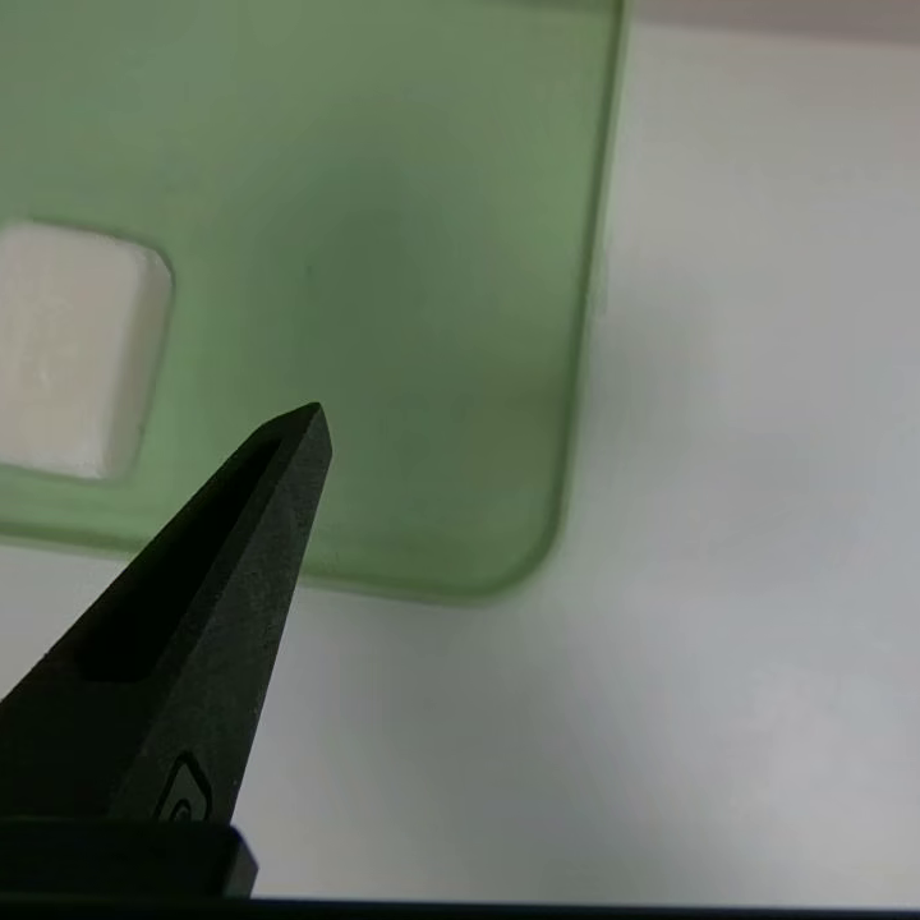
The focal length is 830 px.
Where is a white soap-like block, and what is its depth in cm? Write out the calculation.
Pixel: (73, 289)
Edge pixels: (35, 468), (85, 232)
Span in pixels = √((85 - 35)² + (468 - 232)²) = 241 px
Actual span ≈ 8.5 cm
Distance from the camera = focal length · actual span / span in pixels = 830 · 8.5 / 241 = 29.3 cm
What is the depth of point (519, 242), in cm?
31.2
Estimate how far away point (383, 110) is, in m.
0.32
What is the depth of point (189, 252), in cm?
31.6
